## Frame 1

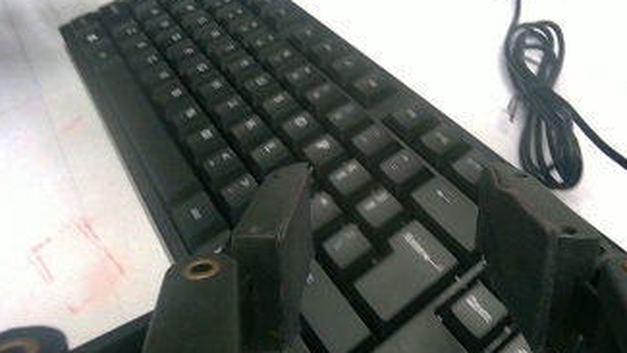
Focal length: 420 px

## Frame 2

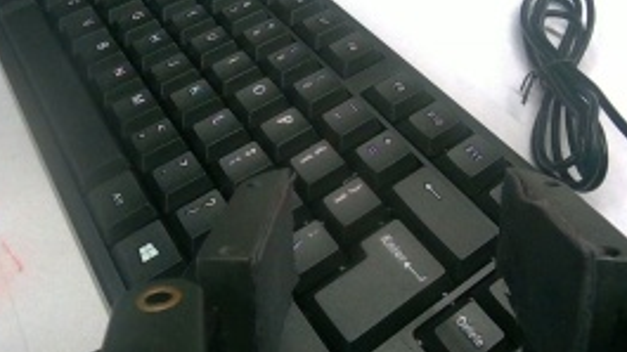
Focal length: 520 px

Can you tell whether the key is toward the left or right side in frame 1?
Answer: Right
